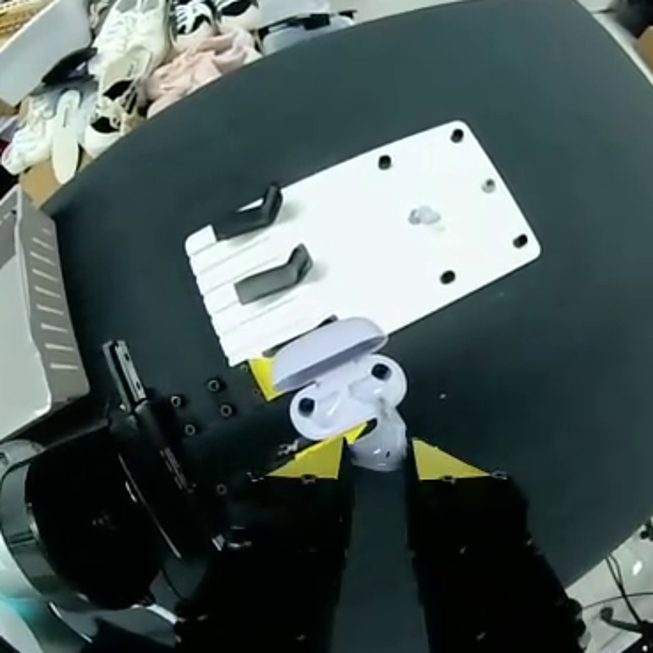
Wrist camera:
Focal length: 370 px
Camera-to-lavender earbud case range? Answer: 14.8 cm.
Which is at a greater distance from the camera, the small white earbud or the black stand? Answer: The black stand.
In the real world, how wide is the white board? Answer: 15.8 cm.
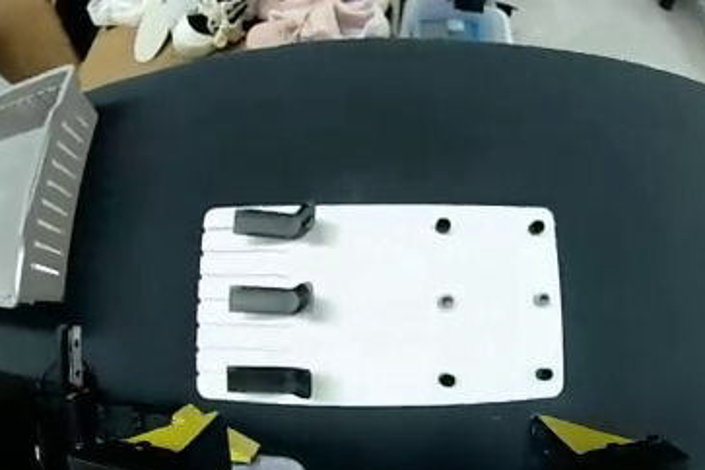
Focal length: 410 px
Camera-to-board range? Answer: 32.3 cm.
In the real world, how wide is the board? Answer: 16.1 cm.
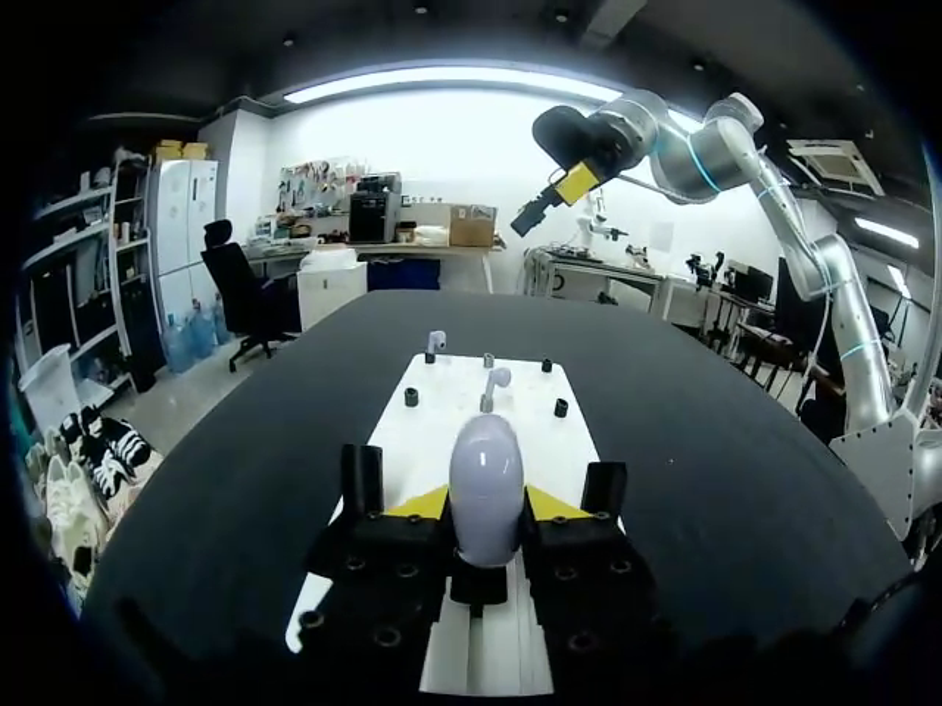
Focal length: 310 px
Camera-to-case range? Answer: 9.4 cm.
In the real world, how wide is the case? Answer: 2.4 cm.
